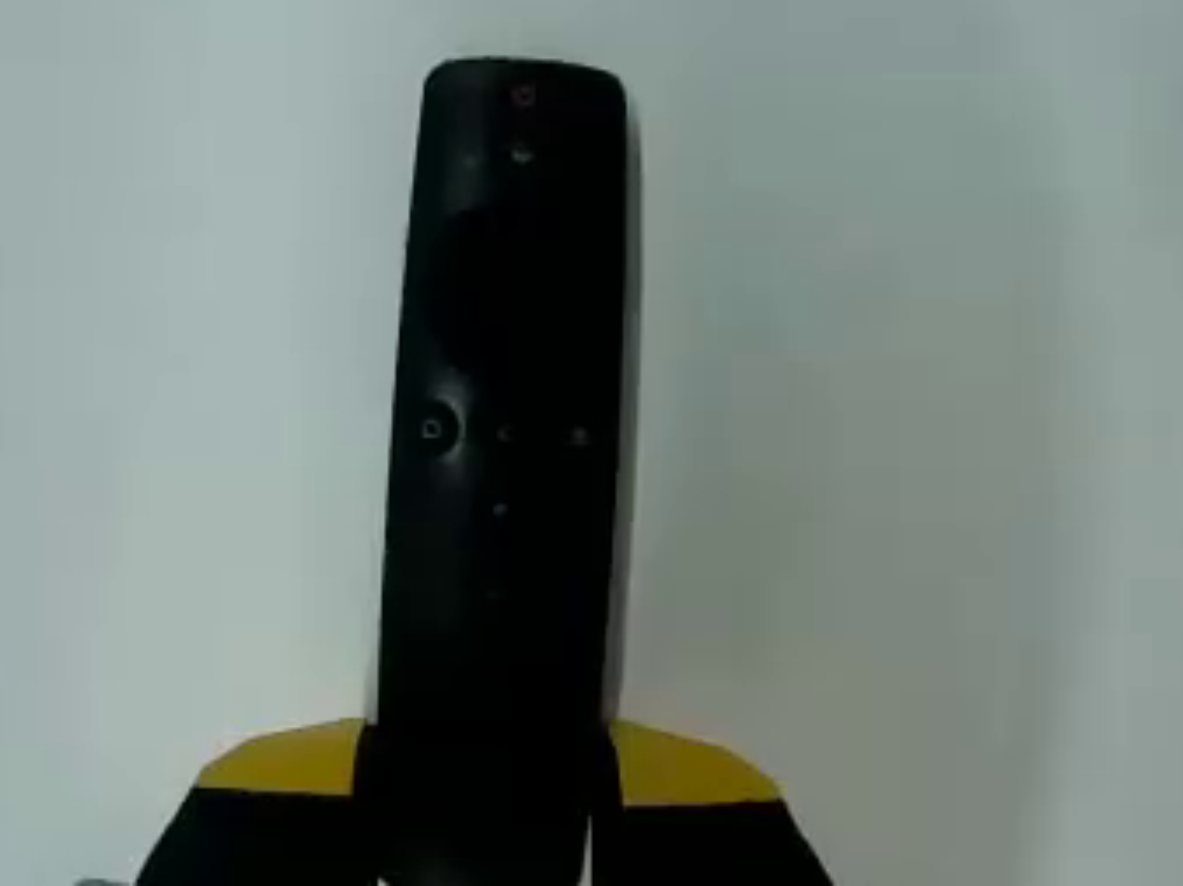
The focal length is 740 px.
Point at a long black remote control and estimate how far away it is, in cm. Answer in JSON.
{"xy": [477, 772], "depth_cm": 10.2}
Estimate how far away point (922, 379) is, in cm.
13.7
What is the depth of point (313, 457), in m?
0.141
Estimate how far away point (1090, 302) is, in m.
0.136
